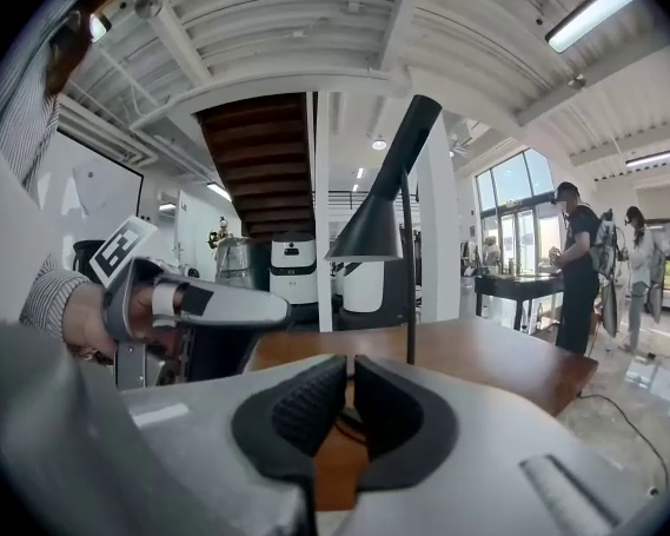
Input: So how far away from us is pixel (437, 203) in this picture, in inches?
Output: around 43.8in
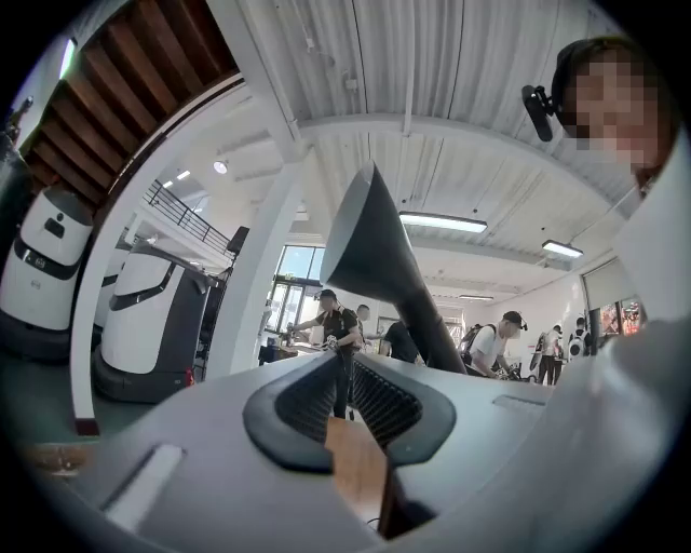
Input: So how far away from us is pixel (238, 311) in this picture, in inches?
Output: around 37.7in
